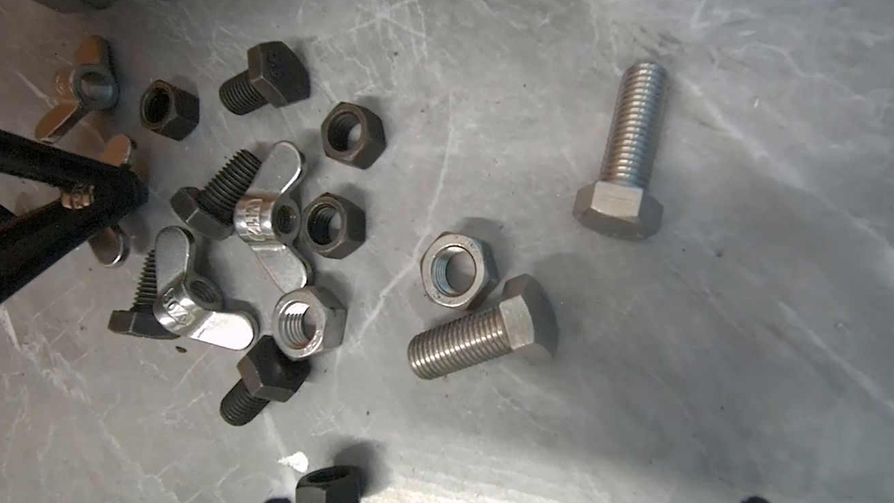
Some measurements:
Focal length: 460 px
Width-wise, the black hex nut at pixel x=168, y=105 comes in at 3 centimeters.
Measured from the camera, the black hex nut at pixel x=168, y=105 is 21 centimeters away.
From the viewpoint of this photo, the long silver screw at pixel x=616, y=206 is 13 centimeters away.
